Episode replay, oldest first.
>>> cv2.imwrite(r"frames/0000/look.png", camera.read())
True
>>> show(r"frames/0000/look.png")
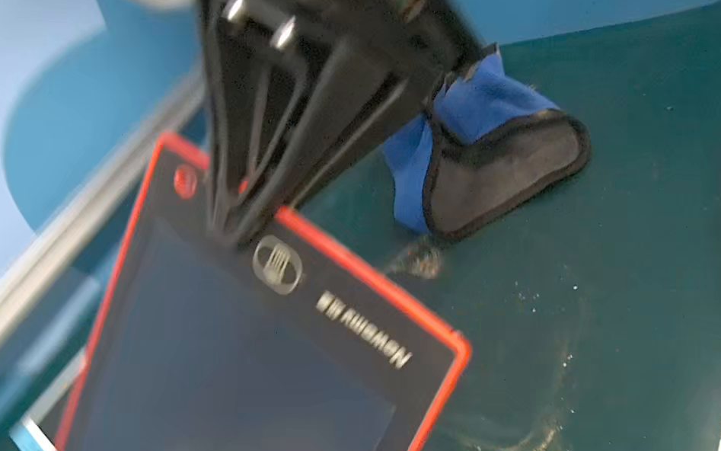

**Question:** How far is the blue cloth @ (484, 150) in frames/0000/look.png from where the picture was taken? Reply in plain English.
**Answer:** The blue cloth @ (484, 150) in frames/0000/look.png sits 43.5 cm from the camera.

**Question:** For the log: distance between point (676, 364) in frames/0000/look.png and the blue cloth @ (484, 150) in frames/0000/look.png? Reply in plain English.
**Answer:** Going straight from point (676, 364) in frames/0000/look.png to the blue cloth @ (484, 150) in frames/0000/look.png covers 23.0 cm.

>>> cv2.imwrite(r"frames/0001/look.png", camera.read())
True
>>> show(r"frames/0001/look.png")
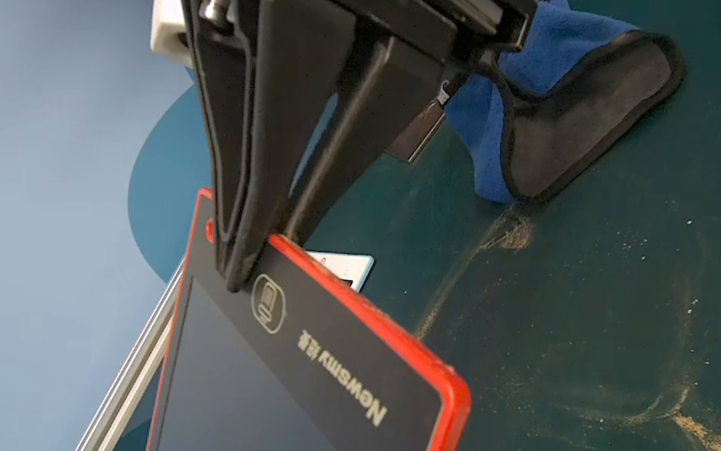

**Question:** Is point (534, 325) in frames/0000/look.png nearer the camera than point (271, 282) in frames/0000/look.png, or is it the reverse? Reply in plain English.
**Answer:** Measured from the camera, the closer of point (534, 325) in frames/0000/look.png and point (271, 282) in frames/0000/look.png is point (271, 282) in frames/0000/look.png.

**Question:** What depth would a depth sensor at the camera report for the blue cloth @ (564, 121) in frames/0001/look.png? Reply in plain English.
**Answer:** The picture puts the blue cloth @ (564, 121) in frames/0001/look.png at a depth of 38.7 cm.

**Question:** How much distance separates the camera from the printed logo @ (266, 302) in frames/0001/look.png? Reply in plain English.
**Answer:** Relative to the camera, the printed logo @ (266, 302) in frames/0001/look.png sits at a depth of 13.9 cm.

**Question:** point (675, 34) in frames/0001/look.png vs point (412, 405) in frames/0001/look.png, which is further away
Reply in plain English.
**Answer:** Depth comparison of point (675, 34) in frames/0001/look.png and point (412, 405) in frames/0001/look.png: the farther is point (675, 34) in frames/0001/look.png.

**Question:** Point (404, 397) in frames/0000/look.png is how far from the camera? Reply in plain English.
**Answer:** The distance between the lens and point (404, 397) in frames/0000/look.png is 14.6 cm.

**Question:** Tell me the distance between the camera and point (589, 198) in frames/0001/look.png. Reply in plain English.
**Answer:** The distance from the camera to point (589, 198) in frames/0001/look.png is 35.2 cm.

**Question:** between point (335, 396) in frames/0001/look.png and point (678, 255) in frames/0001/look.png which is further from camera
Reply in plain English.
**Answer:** Between point (335, 396) in frames/0001/look.png and point (678, 255) in frames/0001/look.png, the greater distance from the camera belongs to point (678, 255) in frames/0001/look.png.

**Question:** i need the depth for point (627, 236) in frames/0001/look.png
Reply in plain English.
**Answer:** The depth of point (627, 236) in frames/0001/look.png is 30.8 cm.

